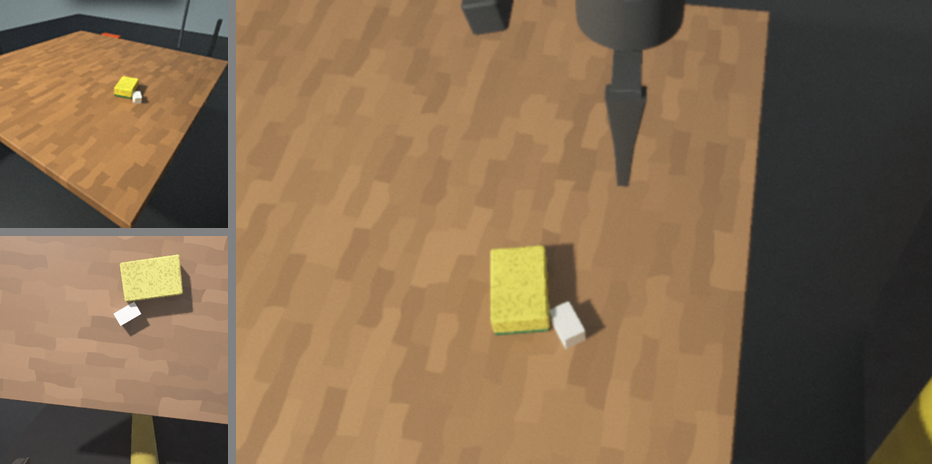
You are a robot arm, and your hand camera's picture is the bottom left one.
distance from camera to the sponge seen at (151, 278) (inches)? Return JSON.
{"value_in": 14}

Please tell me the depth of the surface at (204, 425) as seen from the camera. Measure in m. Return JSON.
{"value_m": 1.11}

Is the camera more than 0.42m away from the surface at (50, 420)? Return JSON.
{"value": true}

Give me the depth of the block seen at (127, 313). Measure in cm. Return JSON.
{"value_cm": 39}

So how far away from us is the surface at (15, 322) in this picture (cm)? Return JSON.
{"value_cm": 43}

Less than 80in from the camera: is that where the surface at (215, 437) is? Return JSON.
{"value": true}

